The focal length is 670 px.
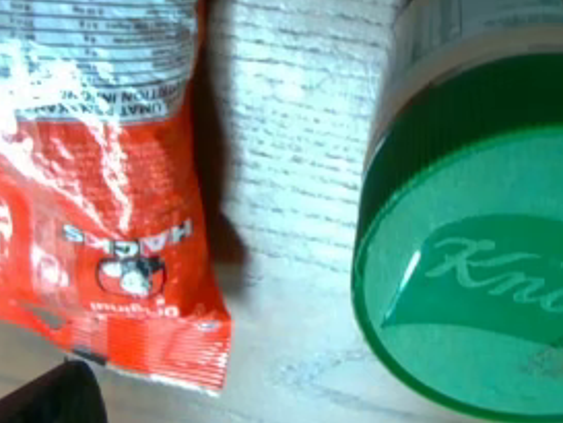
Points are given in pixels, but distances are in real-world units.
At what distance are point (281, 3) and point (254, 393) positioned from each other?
0.516 ft

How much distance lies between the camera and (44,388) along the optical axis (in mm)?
93

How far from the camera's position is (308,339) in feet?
0.803

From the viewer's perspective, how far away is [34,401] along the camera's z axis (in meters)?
0.091

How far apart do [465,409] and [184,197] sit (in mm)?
94

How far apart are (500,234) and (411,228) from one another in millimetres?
13

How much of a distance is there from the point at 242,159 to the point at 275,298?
0.056 metres

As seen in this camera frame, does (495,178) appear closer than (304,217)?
Yes

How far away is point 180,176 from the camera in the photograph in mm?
177

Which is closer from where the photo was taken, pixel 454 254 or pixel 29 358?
pixel 454 254

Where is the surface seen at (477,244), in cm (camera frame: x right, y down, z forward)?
(2.9, 0.5, 9.6)

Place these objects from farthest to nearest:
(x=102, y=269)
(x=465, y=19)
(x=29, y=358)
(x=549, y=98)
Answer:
(x=29, y=358), (x=102, y=269), (x=465, y=19), (x=549, y=98)

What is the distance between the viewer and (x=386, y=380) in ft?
0.826

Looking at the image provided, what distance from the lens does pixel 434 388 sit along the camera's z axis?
0.116 meters

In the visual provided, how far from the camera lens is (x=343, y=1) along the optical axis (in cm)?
16.5

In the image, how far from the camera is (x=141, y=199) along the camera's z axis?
173mm

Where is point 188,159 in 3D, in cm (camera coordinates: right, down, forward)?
(-2.3, -1.4, 18.2)

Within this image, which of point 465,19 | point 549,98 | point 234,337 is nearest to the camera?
point 549,98

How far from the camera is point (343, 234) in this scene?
8.36 inches

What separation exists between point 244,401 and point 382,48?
158mm

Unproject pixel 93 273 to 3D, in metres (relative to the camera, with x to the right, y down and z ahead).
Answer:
(-0.047, 0.016, 0.189)

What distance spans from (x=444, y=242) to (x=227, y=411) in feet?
0.659

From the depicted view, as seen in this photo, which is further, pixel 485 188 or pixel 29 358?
pixel 29 358
